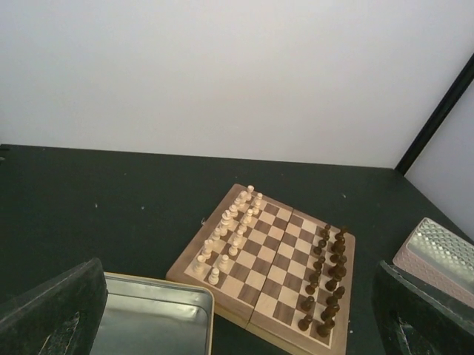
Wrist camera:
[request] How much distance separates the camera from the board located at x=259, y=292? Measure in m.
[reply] 0.459 metres
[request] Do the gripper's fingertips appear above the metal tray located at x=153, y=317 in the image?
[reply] yes
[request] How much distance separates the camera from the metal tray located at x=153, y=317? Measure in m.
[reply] 0.410 metres
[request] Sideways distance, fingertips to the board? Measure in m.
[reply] right 0.029 metres
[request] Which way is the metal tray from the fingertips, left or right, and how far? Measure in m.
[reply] left 0.124 metres
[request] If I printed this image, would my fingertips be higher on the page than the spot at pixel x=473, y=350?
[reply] yes
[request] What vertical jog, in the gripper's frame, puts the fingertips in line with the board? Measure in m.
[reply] down 0.288 metres
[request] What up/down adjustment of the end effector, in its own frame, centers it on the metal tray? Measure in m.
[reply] down 0.283 metres
